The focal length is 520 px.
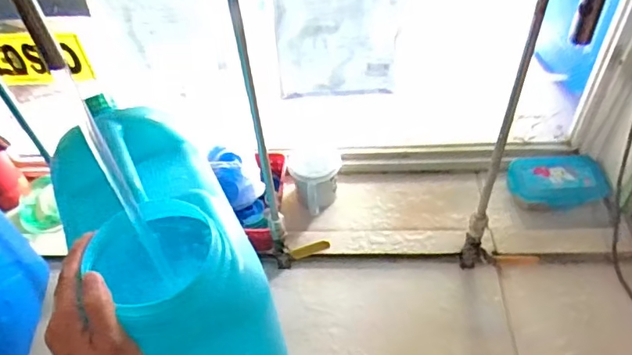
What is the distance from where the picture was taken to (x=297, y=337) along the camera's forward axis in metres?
0.83

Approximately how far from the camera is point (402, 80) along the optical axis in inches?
34.71

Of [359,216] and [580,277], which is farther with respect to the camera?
[359,216]

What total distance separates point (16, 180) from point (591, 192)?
1.08 m

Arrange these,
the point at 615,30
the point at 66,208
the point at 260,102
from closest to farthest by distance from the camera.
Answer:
the point at 66,208
the point at 615,30
the point at 260,102

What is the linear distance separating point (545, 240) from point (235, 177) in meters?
0.55

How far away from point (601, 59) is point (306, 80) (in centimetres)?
47.5

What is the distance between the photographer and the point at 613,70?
0.82 metres

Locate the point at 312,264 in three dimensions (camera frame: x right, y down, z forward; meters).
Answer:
(-0.006, 0.152, 0.911)

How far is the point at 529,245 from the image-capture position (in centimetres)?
88.9

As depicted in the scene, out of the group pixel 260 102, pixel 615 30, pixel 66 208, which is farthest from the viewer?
pixel 260 102

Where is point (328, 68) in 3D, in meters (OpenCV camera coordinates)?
(0.020, -0.182, 0.876)

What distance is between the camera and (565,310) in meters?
0.82

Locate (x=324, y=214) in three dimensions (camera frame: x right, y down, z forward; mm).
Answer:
(17, 69, 971)

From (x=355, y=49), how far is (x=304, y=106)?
0.14 meters

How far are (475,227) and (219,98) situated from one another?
497 mm

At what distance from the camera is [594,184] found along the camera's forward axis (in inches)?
36.02

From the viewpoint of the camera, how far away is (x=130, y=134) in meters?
0.58

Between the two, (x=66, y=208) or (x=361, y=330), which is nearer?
(x=66, y=208)

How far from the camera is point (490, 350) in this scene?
78.9 centimetres

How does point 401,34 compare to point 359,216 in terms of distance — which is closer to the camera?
point 401,34

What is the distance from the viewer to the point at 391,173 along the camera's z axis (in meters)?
1.02

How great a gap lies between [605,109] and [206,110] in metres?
0.69
